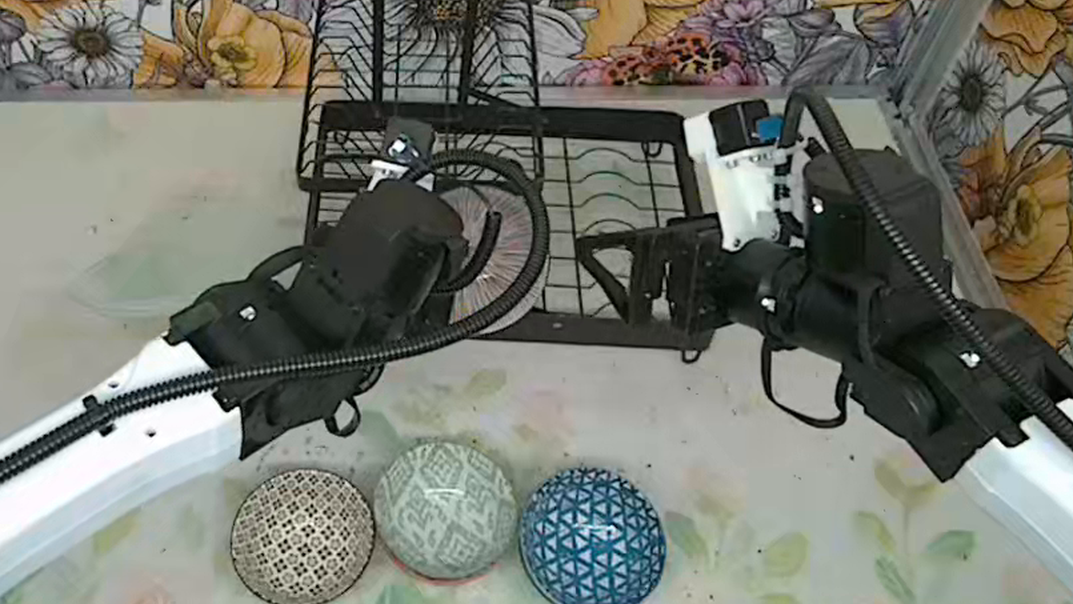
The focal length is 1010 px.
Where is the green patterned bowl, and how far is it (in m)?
(445, 511), 0.880 m
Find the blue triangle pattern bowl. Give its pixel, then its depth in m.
(592, 544), 0.856 m
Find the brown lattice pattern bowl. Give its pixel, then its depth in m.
(303, 538), 0.879 m
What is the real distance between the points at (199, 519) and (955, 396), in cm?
63.5
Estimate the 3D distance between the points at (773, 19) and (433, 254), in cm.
81.2
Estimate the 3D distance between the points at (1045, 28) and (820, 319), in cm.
66.1
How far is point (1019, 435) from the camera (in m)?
0.485
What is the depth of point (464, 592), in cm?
86.5
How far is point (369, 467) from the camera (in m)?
0.934
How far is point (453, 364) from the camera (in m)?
1.000
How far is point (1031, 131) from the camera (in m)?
1.070
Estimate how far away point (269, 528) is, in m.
0.875
